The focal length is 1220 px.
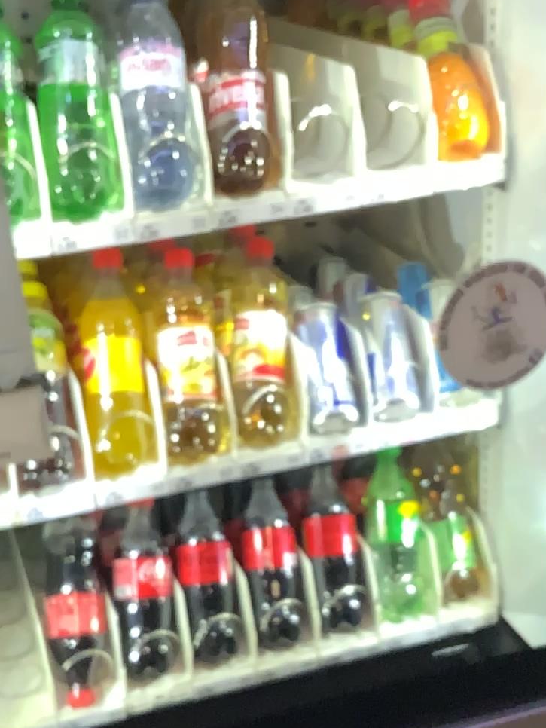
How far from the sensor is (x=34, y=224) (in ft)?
3.97

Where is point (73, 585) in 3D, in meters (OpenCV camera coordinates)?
(-0.26, 0.29, 1.56)

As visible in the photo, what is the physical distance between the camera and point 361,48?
136 cm

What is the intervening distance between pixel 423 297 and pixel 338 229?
319 millimetres

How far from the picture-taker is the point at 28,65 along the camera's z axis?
1.23m

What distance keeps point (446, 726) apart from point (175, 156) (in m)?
0.65

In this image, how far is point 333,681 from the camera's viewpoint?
1.39m

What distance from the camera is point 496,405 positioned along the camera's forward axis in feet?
4.50

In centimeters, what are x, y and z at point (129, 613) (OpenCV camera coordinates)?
(-17, 29, 142)

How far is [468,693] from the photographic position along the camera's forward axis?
4.65ft

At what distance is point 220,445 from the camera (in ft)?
4.21

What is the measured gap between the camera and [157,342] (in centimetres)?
130

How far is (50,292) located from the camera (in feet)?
4.54

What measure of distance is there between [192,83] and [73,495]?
16.5 inches

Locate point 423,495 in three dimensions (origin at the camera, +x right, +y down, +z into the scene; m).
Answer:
(0.19, 0.16, 1.52)
